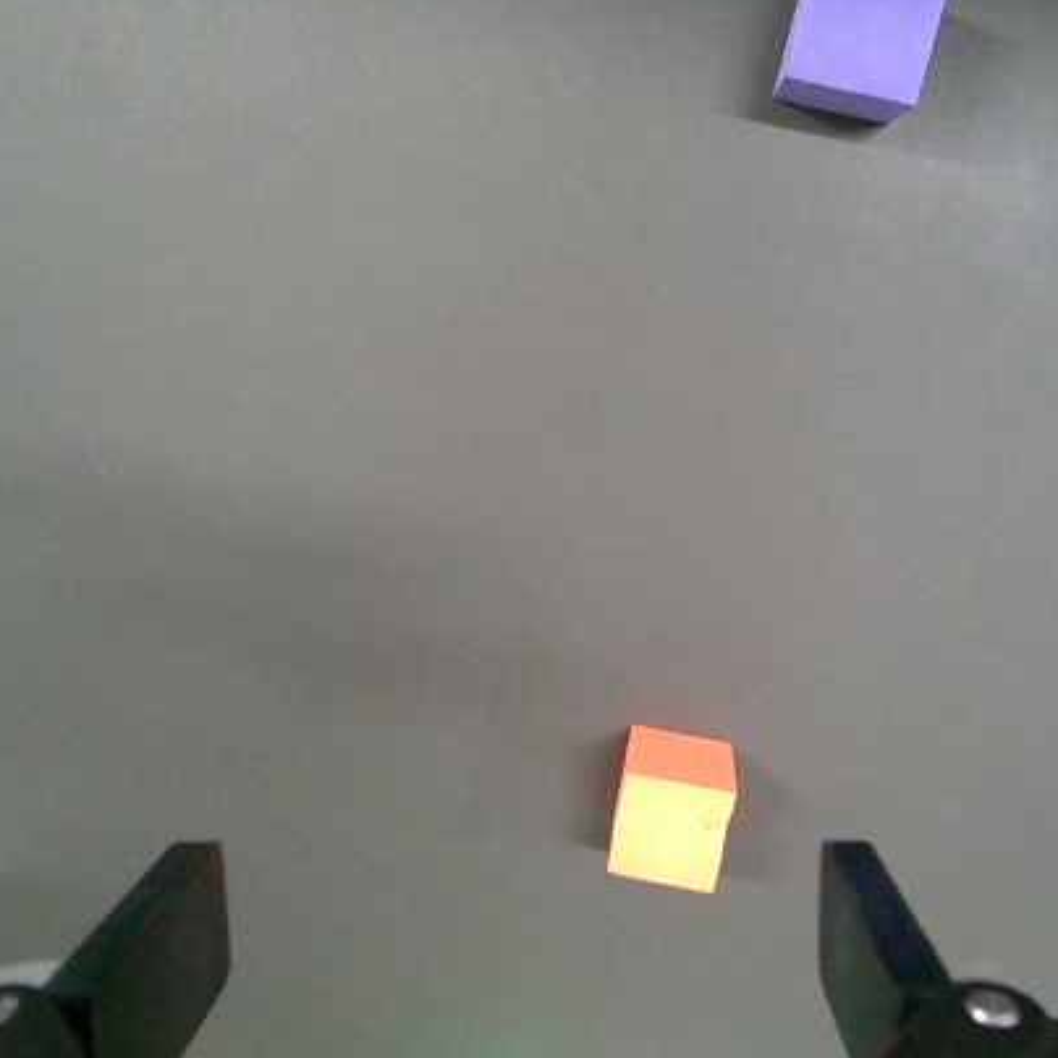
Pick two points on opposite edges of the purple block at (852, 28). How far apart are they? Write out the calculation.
Actual size ≈ 6.3 cm
Edge pixels: (794, 13), (931, 50)
Apparent size = √((931 - 794)² + (50 - 13)²) = 142 px
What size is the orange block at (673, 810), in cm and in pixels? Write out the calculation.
Actual size ≈ 8.2 cm
Edge pixels: (659, 884), (688, 737)
Apparent size = √((688 - 659)² + (884 - 737)²) = 150 px
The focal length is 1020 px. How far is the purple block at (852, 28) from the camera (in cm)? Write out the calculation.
Distance = focal length × actual size / apparent size = 1020 × 6.3 / 142 = 45.3 cm
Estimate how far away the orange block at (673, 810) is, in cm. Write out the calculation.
Distance = focal length × actual size / apparent size = 1020 × 8.2 / 150 = 55.8 cm
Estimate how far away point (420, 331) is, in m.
0.561
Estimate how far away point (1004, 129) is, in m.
0.508
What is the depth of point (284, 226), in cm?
55.5
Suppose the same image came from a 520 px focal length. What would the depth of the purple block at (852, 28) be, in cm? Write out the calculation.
Distance = focal length × actual size / apparent size = 520 × 6.3 / 142 = 23.1 cm
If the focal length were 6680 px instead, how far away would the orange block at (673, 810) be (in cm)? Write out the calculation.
Distance = focal length × actual size / apparent size = 6680 × 8.2 / 150 = 365.2 cm
